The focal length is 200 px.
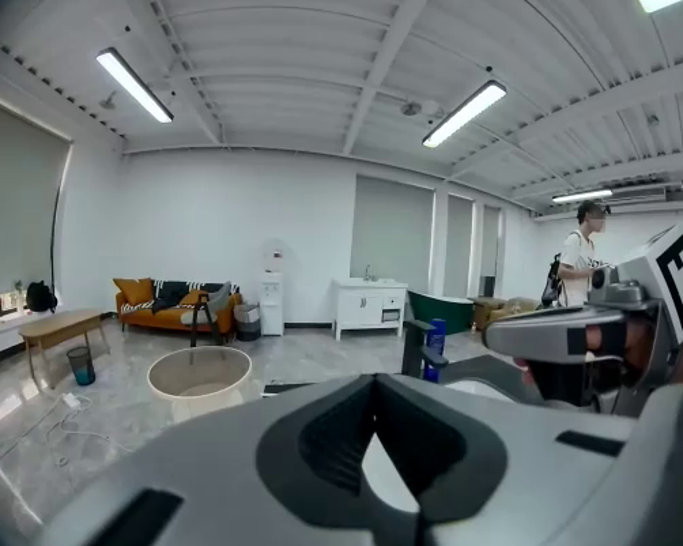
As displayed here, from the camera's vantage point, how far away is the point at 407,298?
3.088 m

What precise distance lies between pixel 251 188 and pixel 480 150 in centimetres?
334.9

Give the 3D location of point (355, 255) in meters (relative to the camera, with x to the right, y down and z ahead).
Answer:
(0.218, -0.277, 3.169)

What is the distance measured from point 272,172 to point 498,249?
466.7 centimetres

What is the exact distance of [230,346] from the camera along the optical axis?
2.181 m

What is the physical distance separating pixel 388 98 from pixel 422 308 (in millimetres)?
2687

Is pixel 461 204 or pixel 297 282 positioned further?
pixel 461 204

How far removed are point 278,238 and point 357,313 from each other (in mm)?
1431

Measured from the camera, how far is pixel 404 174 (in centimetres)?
318.5

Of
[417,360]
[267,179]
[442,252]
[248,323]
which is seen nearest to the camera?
[417,360]

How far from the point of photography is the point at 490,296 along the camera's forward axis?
378.0 centimetres

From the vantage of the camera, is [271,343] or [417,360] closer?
[417,360]

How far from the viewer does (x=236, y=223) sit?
9.007ft

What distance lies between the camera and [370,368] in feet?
6.320

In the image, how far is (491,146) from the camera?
82.15 inches

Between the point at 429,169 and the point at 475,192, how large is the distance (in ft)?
4.455

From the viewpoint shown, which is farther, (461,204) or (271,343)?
(461,204)

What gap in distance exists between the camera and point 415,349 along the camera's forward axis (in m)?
0.490

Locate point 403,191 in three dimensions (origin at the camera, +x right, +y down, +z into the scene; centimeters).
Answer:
(103.2, -141.2, 326.2)

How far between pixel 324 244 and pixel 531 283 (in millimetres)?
5094

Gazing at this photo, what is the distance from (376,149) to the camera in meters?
2.832

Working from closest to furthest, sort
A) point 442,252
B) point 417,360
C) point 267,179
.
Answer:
1. point 417,360
2. point 267,179
3. point 442,252

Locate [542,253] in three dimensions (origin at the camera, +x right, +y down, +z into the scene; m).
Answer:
(5.009, -0.518, 3.717)
